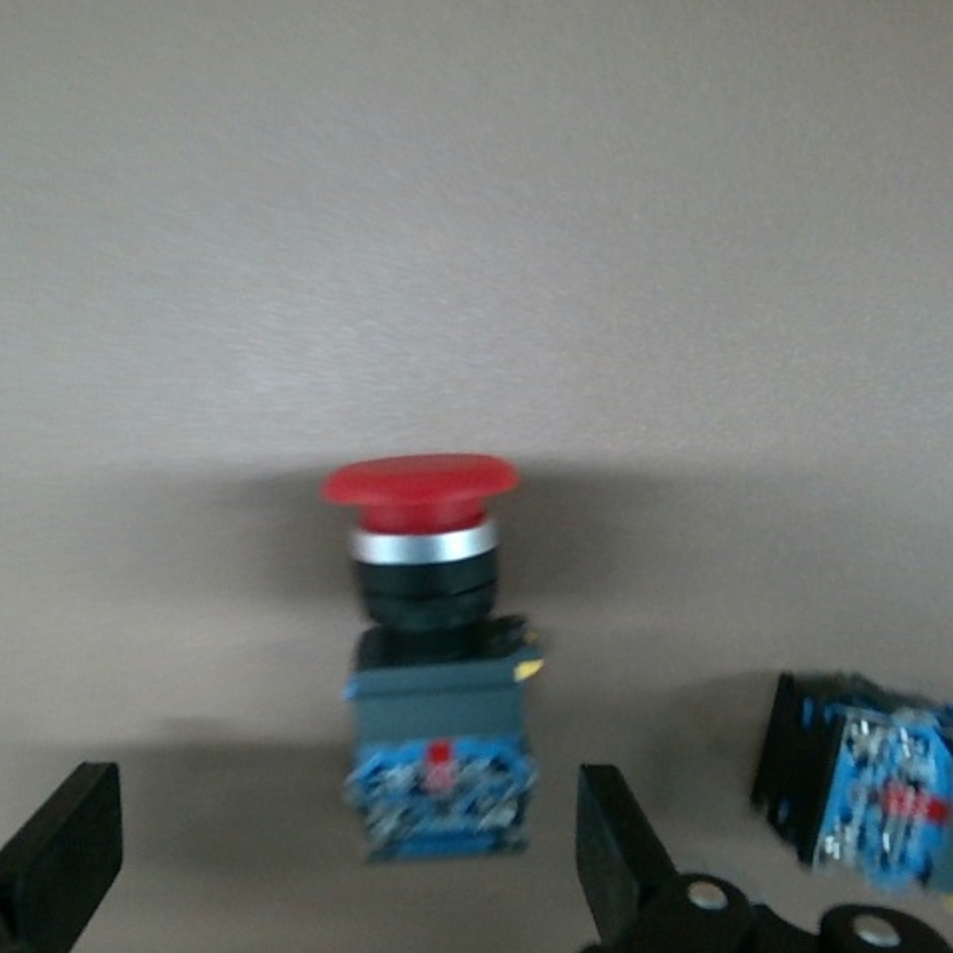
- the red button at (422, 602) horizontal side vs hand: right
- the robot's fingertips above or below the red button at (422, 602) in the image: below
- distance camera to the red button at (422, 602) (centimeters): 14.9
